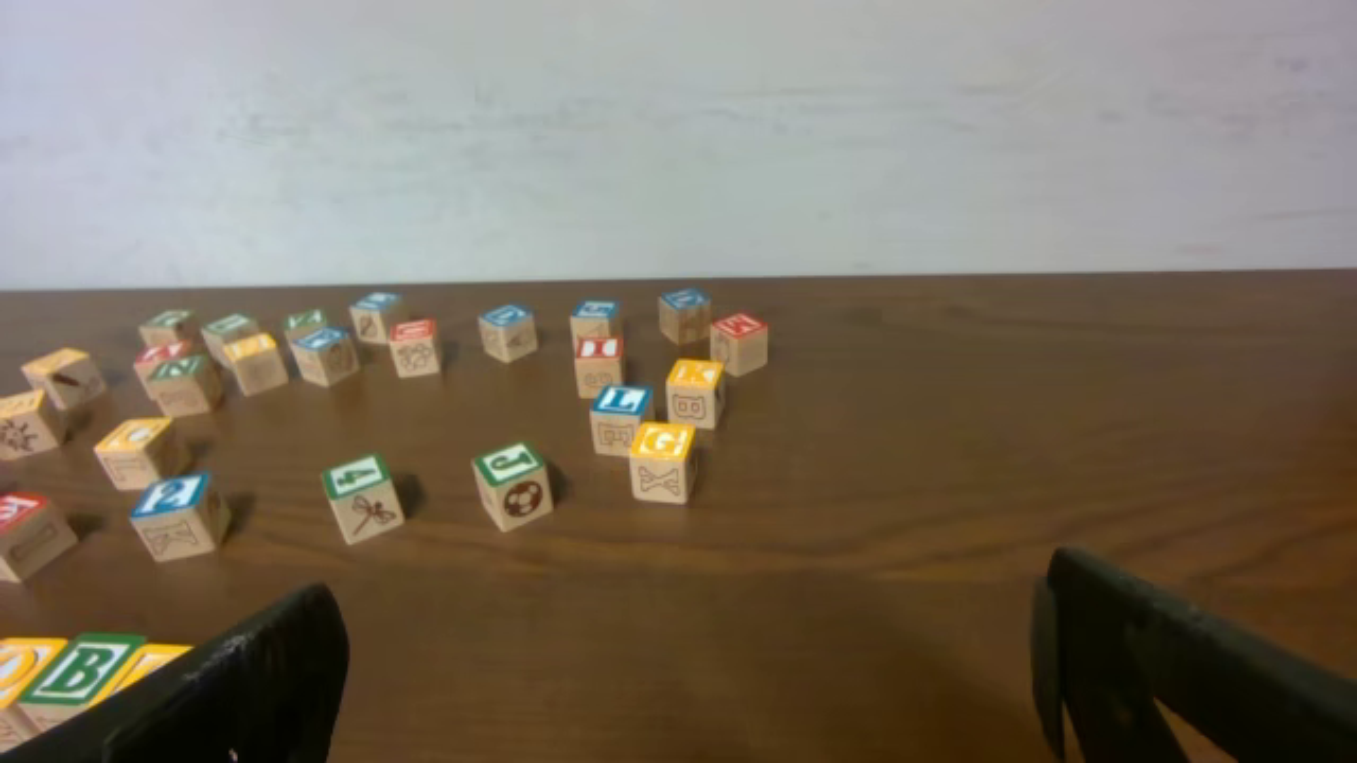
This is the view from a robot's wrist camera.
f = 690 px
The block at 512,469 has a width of 3 cm.
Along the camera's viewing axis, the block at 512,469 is 35 cm out.
